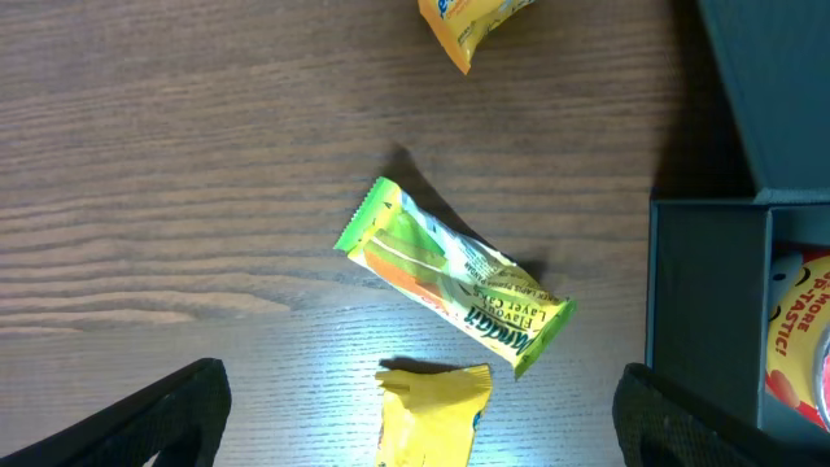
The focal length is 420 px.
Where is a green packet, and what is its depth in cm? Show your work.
Position in the image: (445, 270)
Opposite edges: (356, 213), (549, 342)
Span in the image = √((549 - 356)² + (342 - 213)²) = 232 px
Physical span ≈ 11.8 cm
Distance = focal length × physical span / span in the image = 420 × 11.8 / 232 = 21.4 cm
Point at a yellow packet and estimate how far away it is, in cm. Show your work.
Position in the image: (433, 402)
Opposite edges: (383, 415), (481, 415)
Span in the image = 481 - 383 = 98 px
Physical span ≈ 5.3 cm
Distance = focal length × physical span / span in the image = 420 × 5.3 / 98 = 22.7 cm
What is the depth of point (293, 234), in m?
0.242
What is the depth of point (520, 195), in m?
0.232
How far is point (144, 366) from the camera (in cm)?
25.7
